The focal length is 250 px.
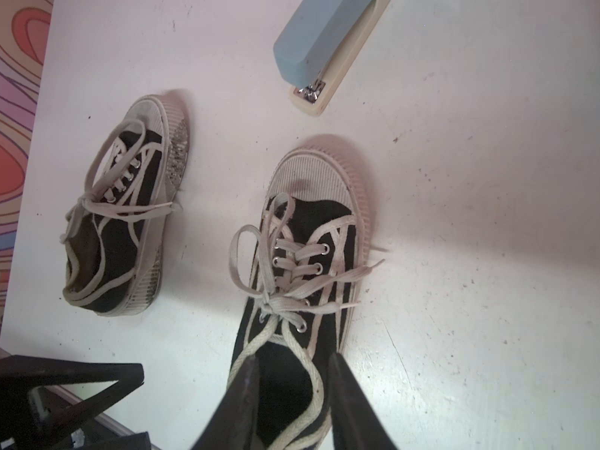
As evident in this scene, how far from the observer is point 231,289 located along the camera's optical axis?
28.0 cm

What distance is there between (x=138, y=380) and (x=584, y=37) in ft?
1.389

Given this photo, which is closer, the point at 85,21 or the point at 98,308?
the point at 98,308

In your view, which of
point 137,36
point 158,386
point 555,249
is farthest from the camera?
point 137,36

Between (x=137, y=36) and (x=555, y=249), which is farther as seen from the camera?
(x=137, y=36)

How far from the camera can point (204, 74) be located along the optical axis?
31.6cm

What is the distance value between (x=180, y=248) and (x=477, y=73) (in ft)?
1.132

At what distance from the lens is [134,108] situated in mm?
299

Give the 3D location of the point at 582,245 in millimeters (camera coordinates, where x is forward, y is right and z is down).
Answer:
(184, 204, 14)

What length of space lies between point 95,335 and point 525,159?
524 mm

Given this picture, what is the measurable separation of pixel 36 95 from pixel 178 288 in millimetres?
515

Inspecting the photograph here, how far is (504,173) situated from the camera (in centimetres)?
20.3

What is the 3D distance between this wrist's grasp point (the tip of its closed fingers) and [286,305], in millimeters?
89

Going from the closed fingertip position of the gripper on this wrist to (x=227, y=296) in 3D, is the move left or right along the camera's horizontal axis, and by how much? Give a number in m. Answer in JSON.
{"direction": "left", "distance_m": 0.081}

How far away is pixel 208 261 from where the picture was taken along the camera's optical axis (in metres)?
0.293

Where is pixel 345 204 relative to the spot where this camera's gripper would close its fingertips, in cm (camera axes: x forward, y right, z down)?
(11.8, 3.9, -6.7)

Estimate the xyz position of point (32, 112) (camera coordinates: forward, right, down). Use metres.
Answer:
(0.483, -0.523, -0.206)

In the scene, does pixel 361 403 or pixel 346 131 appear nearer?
pixel 361 403

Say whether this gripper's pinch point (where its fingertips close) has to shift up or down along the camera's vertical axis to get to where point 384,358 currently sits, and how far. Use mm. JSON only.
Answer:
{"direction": "down", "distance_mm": 59}

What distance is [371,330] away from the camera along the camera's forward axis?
0.227 m

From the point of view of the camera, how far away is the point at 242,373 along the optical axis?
8.2 cm

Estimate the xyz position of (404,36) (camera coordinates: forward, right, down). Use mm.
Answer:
(237, 97, -164)

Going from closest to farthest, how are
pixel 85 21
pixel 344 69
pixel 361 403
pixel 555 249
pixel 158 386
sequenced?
pixel 361 403 → pixel 555 249 → pixel 344 69 → pixel 158 386 → pixel 85 21

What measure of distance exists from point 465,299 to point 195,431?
12.15 inches

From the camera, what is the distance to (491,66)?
21.2 centimetres

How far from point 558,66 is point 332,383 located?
10.77 inches

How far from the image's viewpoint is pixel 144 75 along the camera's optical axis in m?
0.354
